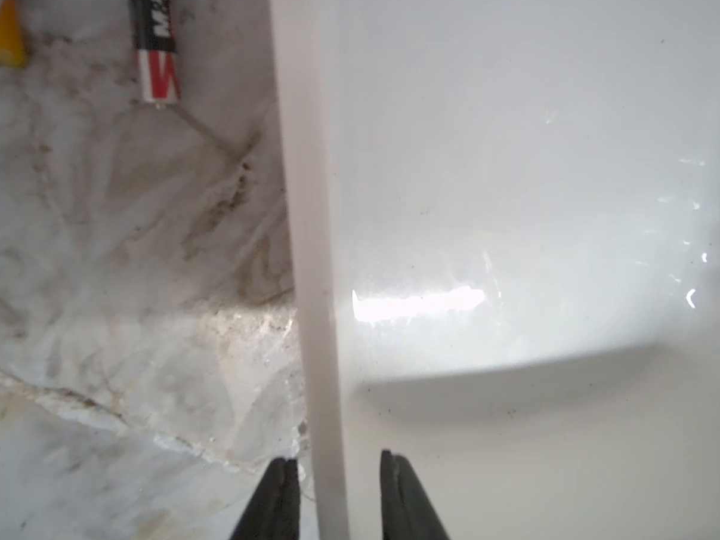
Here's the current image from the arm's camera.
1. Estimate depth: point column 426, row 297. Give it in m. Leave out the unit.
0.136
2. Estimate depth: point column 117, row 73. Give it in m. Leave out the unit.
0.099
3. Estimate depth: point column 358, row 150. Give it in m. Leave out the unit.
0.115
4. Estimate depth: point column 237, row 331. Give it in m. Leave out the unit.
0.131
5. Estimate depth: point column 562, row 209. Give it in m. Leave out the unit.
0.135
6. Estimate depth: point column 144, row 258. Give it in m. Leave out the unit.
0.117
